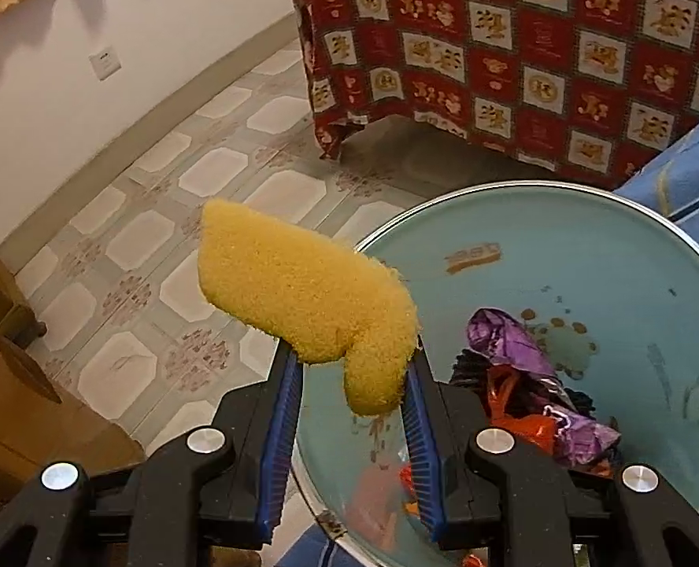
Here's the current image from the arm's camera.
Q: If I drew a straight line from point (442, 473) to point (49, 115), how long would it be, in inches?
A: 60.9
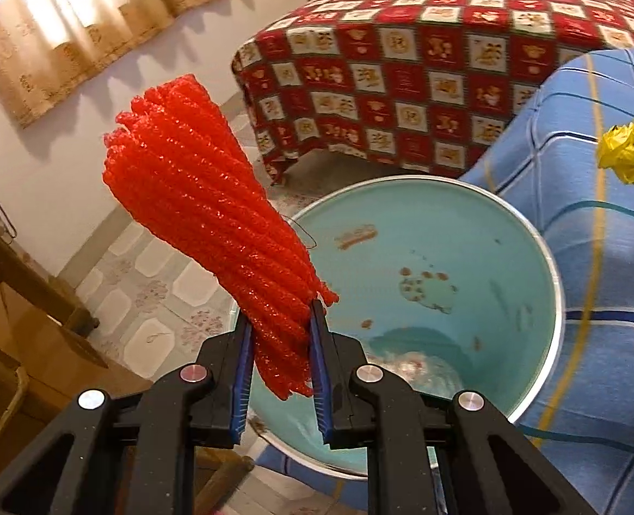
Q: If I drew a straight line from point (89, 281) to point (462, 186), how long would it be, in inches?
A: 60.9
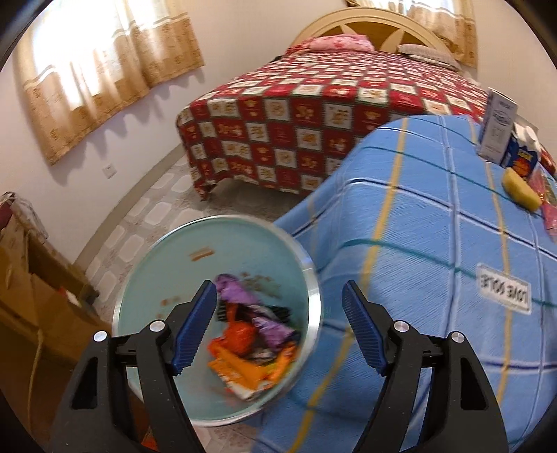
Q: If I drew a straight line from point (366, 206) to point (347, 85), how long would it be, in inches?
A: 21.0
